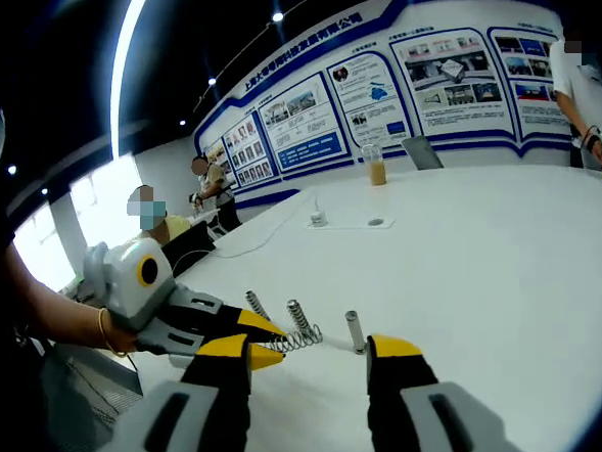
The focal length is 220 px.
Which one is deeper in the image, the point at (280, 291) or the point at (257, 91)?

point at (257, 91)

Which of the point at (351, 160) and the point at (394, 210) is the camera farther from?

point at (351, 160)

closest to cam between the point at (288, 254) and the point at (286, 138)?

point at (288, 254)

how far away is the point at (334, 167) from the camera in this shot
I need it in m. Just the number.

2.53

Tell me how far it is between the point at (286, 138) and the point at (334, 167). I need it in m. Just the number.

0.80

